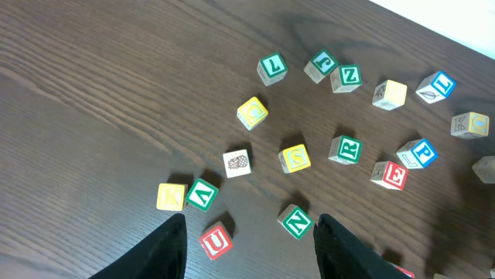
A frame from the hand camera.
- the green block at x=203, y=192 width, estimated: 30 mm
